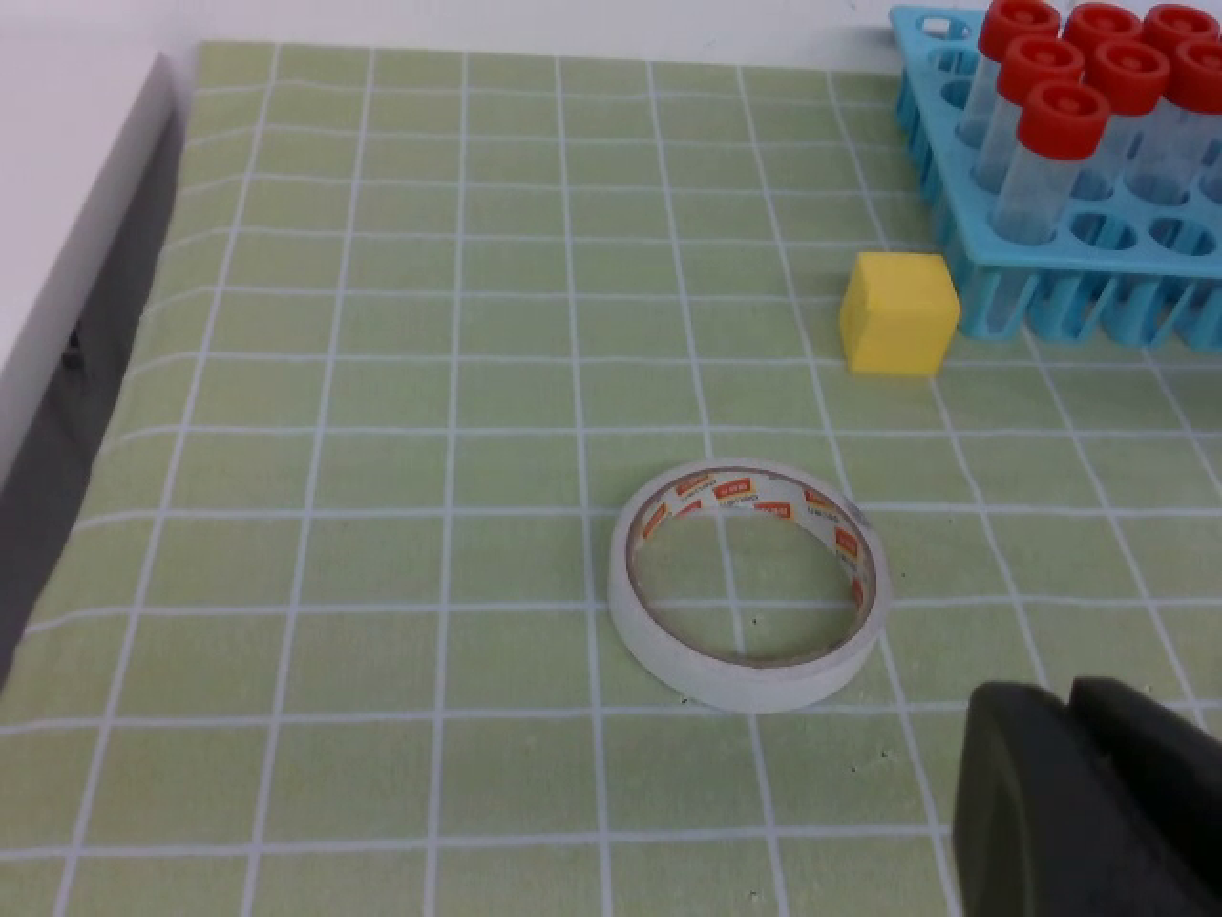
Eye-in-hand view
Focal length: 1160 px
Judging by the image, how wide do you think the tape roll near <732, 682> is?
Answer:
9.4 centimetres
